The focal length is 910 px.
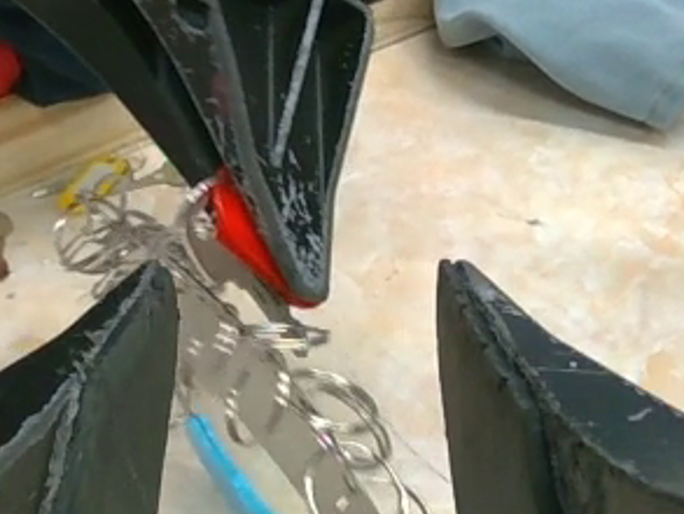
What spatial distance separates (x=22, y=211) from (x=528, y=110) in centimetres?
28.3

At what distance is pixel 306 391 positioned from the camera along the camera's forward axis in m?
0.217

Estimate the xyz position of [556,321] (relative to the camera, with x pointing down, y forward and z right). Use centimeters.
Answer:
(2.6, 39.5, 9.1)

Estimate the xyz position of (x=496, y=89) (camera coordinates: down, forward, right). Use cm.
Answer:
(-9.9, 53.9, 9.1)

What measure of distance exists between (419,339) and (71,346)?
292 mm

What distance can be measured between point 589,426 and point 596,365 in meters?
0.020

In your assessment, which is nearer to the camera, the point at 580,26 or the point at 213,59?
the point at 213,59

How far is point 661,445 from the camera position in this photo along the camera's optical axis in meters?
0.080

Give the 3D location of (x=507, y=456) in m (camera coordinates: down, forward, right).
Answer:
(0.020, 0.098, 0.017)

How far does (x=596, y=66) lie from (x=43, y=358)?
1.435ft

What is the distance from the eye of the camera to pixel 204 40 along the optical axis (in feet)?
0.641

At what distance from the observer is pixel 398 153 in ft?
1.620

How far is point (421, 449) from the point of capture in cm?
34.8

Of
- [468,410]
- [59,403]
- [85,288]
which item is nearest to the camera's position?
[59,403]

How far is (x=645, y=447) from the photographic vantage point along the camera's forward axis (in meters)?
0.079

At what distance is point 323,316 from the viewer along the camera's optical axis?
0.402m

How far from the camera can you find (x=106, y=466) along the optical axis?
99mm

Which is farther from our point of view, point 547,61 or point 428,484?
point 547,61

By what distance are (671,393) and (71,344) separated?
306 mm

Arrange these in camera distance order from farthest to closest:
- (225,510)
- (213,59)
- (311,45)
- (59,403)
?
(225,510)
(311,45)
(213,59)
(59,403)

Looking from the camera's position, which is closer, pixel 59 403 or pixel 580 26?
pixel 59 403

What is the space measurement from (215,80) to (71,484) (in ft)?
0.428

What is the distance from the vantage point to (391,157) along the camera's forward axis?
49.0 cm
